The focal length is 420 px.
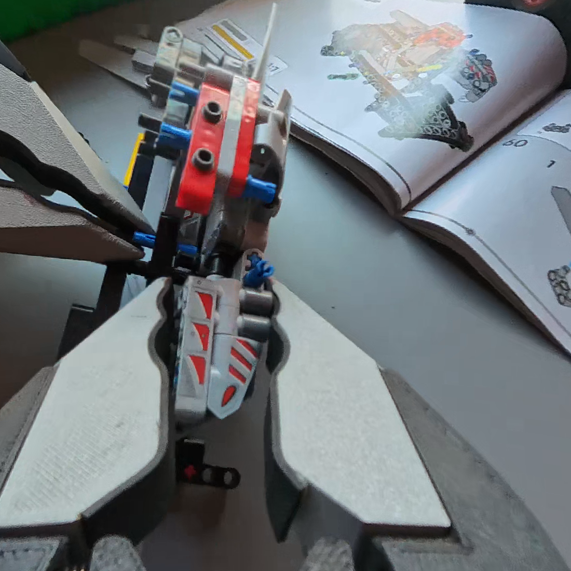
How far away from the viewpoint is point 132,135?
0.238m

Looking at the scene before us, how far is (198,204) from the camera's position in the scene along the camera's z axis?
107mm

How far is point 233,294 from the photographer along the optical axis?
11.8 cm

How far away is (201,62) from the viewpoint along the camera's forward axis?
14.8 centimetres

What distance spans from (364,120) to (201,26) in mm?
131

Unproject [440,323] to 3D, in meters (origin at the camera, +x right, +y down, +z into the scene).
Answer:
(0.063, 0.018, 0.193)

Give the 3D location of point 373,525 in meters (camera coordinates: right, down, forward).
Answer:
(0.012, 0.036, 0.063)

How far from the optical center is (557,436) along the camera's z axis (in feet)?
0.568

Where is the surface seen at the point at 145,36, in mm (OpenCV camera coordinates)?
(-95, -160, 275)

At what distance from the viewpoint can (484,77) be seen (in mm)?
235

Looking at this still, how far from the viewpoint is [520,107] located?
0.801 feet

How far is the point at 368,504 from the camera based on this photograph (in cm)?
6.6

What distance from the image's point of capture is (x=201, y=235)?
13.8 centimetres
